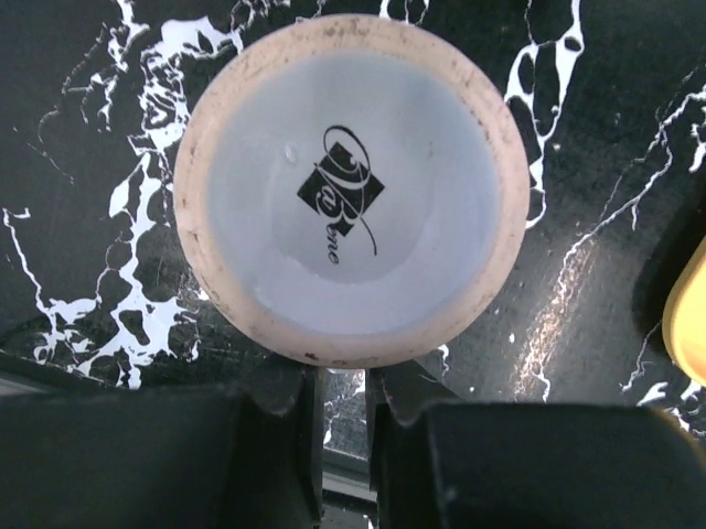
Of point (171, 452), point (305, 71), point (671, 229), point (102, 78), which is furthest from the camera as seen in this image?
point (671, 229)

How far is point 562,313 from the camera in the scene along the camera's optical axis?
19.0cm

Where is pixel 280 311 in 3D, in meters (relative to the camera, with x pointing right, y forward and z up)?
(-0.015, 0.085, -0.008)

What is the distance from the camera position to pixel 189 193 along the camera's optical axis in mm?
78

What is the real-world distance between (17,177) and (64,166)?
0.78 inches

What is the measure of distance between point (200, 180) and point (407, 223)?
40 millimetres

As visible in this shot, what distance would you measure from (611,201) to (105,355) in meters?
0.23

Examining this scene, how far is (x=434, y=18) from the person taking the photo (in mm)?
159

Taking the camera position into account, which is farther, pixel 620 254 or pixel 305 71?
pixel 620 254

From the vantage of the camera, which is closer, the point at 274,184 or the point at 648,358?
the point at 274,184

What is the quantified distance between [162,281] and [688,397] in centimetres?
24.7

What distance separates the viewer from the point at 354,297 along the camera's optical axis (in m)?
0.09

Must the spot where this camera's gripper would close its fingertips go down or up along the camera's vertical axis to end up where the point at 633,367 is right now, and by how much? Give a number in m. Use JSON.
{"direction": "down", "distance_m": 0.027}

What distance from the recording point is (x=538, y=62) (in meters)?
0.16

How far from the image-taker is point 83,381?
19.1cm

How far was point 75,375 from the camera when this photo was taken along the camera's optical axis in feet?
0.62

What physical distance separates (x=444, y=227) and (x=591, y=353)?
0.496 feet

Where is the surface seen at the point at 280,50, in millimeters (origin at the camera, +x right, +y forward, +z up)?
(-12, 71, 36)

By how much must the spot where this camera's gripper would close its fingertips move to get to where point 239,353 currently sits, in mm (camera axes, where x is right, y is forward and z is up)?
(-49, 41, -18)

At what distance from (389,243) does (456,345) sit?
0.391 ft

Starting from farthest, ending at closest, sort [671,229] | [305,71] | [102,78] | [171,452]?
[671,229] → [102,78] → [305,71] → [171,452]

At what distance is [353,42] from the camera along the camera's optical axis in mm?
70

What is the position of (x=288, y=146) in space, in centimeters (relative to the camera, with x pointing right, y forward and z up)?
(-1.2, 8.0, 2.3)

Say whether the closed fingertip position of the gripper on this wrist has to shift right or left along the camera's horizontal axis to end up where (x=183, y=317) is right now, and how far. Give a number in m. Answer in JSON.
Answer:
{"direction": "left", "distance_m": 0.072}

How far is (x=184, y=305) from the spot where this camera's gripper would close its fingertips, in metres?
0.08

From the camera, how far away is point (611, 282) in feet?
0.61

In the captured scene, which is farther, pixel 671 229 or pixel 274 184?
pixel 671 229
